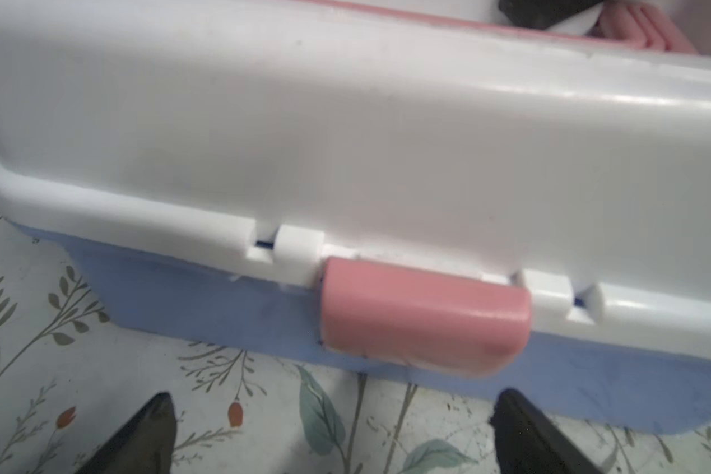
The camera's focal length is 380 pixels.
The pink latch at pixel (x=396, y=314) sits nine centimetres from the camera.
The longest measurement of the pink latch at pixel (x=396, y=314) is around five centimetres.
